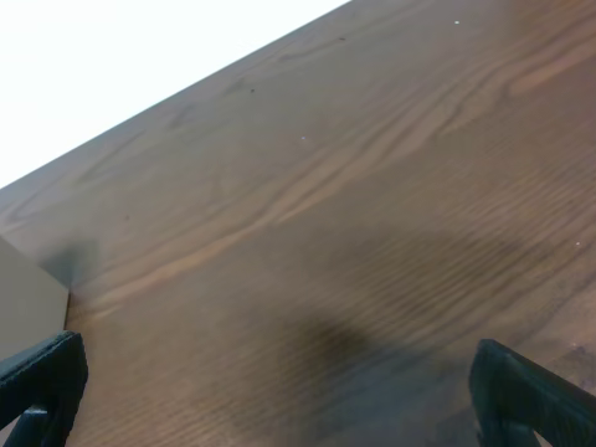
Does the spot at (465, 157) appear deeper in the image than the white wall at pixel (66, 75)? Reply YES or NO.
NO

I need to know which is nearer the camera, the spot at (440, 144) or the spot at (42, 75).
The spot at (440, 144) sits closer.

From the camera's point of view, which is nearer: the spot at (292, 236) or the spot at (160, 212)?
I'd say the spot at (292, 236).

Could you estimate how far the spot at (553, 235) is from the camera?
It's about 9.8 in away.

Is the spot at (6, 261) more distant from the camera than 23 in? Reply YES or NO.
NO

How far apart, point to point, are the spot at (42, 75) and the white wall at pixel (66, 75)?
1.1 in

